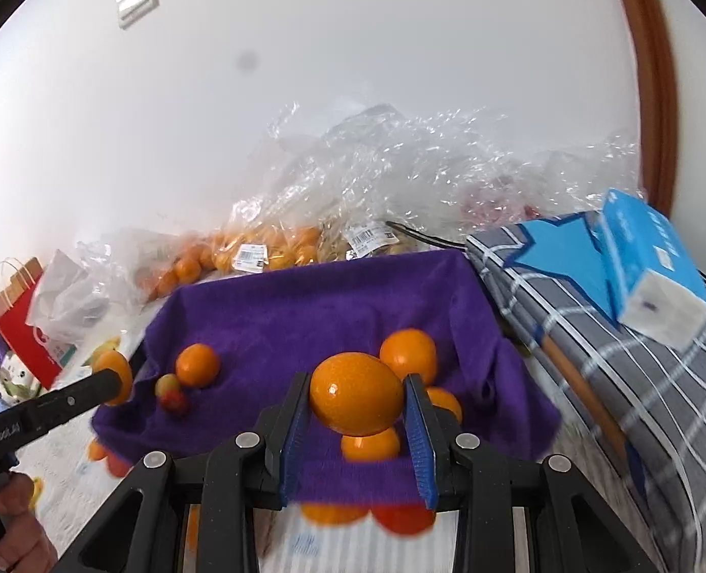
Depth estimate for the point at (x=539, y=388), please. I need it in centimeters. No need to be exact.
18
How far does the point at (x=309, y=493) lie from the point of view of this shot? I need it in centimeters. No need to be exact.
15
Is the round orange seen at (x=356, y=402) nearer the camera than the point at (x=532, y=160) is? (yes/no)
Yes
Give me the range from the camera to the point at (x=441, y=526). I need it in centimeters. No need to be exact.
13
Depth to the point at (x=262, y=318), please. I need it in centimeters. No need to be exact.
31
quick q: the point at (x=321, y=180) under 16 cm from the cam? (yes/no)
No
